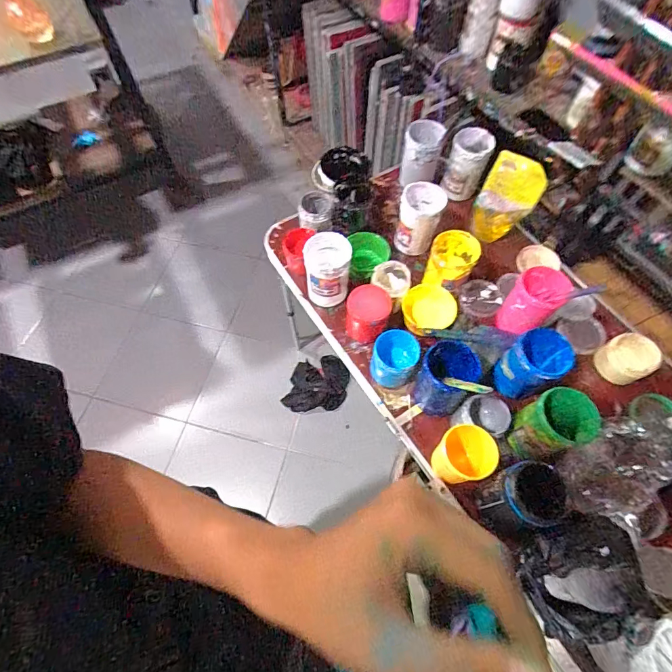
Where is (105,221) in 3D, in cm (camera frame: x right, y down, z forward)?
(-108.7, -54.1, 183.2)

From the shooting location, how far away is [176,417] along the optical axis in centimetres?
145.8

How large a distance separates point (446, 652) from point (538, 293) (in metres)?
0.776

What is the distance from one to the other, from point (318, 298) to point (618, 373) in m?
0.632

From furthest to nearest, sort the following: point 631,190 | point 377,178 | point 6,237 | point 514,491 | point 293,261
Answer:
1. point 6,237
2. point 631,190
3. point 377,178
4. point 293,261
5. point 514,491

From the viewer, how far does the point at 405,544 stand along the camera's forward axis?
0.588 feet

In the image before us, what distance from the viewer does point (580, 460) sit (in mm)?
722

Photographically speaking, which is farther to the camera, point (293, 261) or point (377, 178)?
point (377, 178)

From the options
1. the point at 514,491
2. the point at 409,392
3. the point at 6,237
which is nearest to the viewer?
the point at 514,491

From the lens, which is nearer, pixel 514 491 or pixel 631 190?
pixel 514 491

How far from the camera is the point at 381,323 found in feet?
2.708

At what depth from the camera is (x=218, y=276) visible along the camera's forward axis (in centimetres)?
181.1

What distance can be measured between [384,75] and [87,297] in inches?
59.32

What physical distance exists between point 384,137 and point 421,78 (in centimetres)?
21.1

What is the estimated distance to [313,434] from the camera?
1.421m

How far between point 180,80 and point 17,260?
1.262 m

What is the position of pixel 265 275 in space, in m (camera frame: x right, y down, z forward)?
(-0.316, -0.270, 1.733)

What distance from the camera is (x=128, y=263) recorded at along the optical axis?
1.837 m

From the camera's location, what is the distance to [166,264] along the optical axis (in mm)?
1806

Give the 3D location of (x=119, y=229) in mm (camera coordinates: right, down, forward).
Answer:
(-1028, -507, 1847)

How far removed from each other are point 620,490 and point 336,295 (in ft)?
2.105

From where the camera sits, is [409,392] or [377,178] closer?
[409,392]

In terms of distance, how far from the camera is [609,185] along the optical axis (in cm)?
102.0
